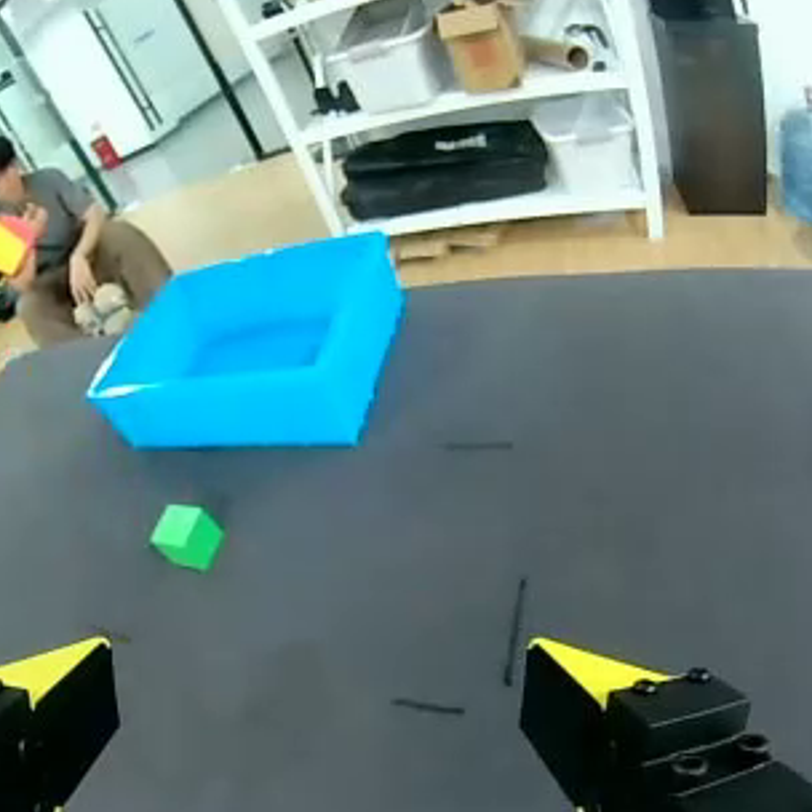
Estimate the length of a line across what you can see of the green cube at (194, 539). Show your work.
True size: about 4.5 cm
Edges: (159, 521), (218, 551)
Apparent size = sqrt((218 - 159)^2 + (551 - 521)^2) = 66 px
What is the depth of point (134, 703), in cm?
31.2
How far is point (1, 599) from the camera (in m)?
0.423
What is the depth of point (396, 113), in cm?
147.4
